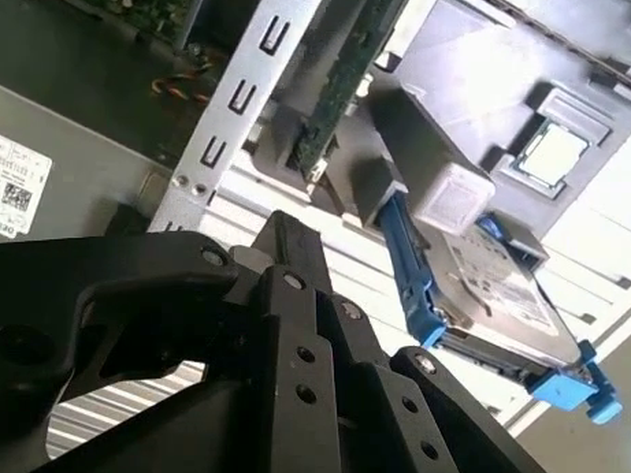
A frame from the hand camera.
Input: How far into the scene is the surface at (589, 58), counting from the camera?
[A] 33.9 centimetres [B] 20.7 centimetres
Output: A
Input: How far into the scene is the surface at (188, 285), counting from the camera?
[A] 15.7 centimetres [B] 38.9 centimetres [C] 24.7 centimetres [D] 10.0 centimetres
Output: D
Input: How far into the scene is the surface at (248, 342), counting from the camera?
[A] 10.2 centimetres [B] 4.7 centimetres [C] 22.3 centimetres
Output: A
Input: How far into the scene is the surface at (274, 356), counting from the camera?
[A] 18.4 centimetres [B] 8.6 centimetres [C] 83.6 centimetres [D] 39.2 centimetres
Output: B
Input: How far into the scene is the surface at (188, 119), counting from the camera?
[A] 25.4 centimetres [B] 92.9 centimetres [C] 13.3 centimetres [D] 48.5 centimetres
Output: A
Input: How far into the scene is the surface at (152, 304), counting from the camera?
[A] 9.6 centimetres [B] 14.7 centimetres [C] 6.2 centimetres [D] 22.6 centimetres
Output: A
